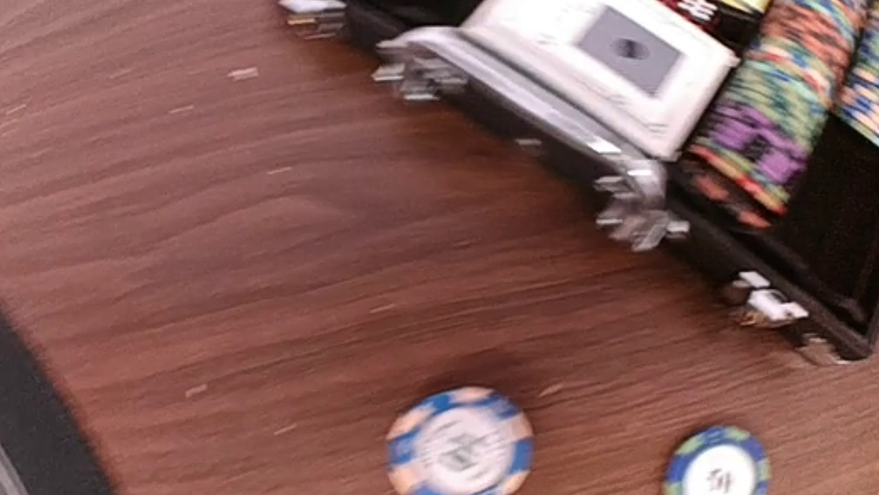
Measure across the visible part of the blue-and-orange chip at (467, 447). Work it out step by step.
Actual span ≈ 4.6 cm
Opposite edges: (387, 457), (532, 440)
Span in the image = √((532 - 387)² + (457 - 440)²) = 146 px
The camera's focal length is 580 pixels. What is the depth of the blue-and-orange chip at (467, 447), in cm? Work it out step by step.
Depth = focal length × actual span / span in the image = 580 × 4.6 / 146 = 18.3 cm
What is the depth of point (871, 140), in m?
0.19
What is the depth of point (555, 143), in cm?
19.5
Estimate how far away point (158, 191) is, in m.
0.22
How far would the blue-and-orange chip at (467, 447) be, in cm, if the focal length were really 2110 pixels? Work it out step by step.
Depth = focal length × actual span / span in the image = 2110 × 4.6 / 146 = 66.5 cm
